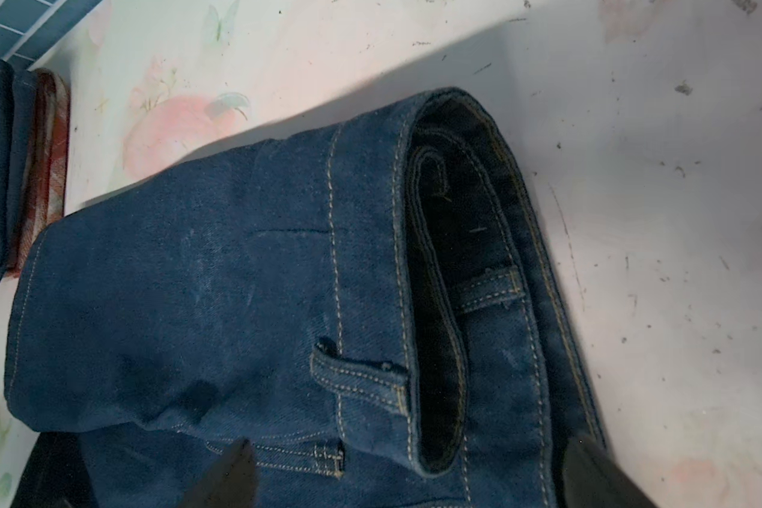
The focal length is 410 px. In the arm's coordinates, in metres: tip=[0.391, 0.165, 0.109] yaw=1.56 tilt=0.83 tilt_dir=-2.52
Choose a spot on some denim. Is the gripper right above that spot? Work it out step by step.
Denim: pixel (307, 297)
Going straight down, the gripper lands at: (510, 390)
Gap right in the image ≈ -0.079 m
Gap up in the image ≈ 0.035 m
Image right, in the arm's axes = (cos(yaw), sin(yaw)) = (cos(1.56), sin(1.56)) = (0.011, 1.000)
Image up, in the arm's axes = (-sin(yaw), cos(yaw)) = (-1.000, 0.011)
Move = gap right × image right + gap up × image up = -0.079 × (0.011, 1.000) + 0.035 × (-1.000, 0.011) = (-0.036, -0.079) m
Target = tip + move = (0.391, 0.165) + (-0.036, -0.079) = (0.355, 0.086) m
Length of the move = √((-0.036)² + (-0.079)²) = 0.087 m
Lined up (within 0.02 m)? 0.087 ≥ 0.02, so no
